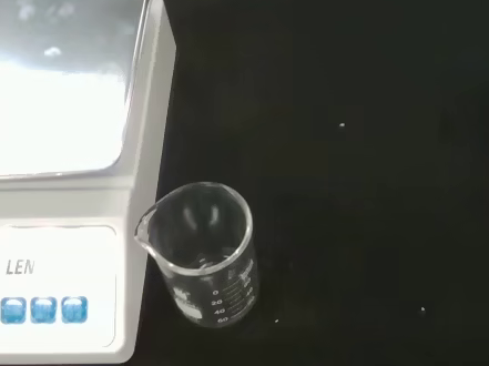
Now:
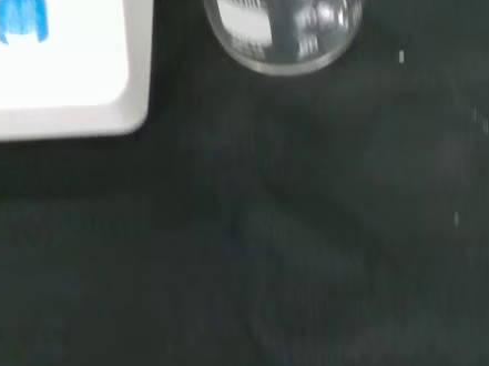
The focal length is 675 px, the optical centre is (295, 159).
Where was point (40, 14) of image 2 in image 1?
[83, 308]
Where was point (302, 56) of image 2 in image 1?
[219, 322]
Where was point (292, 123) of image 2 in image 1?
[212, 360]
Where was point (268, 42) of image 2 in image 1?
[201, 318]
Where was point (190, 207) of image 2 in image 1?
out of view
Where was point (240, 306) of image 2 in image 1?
out of view
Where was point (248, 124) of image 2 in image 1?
[189, 359]
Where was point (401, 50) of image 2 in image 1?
[278, 315]
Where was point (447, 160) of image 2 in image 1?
out of view
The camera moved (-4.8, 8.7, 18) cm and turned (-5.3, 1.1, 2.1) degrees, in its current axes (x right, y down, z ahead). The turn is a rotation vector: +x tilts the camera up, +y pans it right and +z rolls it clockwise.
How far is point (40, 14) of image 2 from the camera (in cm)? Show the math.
Same point in image 1: (83, 308)
Lens distortion: small
With the camera's turn undone = (83, 308) rotated by (5.3, -1.1, -2.1) degrees = (77, 252)
Shift in y = 252 − 14 = 238 px
Pixels from centre = 252 − 159 = 93 px
Depth = (focal length × move down − pixels from centre × move ahead) / shift = (675 × 8.7 − 93 × 18) / 238 = (5872.5 − 1674) / 238 = 4198.5 / 238 = 17.6 cm
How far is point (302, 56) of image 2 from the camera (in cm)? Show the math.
Same point in image 1: (219, 322)
Lens distortion: small
With the camera's turn undone = (219, 322) rotated by (5.3, -1.1, -2.1) degrees = (212, 260)
Shift in y = 260 − 56 = 204 px
Pixels from centre = 260 − 159 = 101 px
Depth = (focal length × move down − pixels from centre × move ahead) / shift = (675 × 8.7 − 101 × 18) / 204 = (5872.5 − 1818) / 204 = 4054.5 / 204 = 19.9 cm
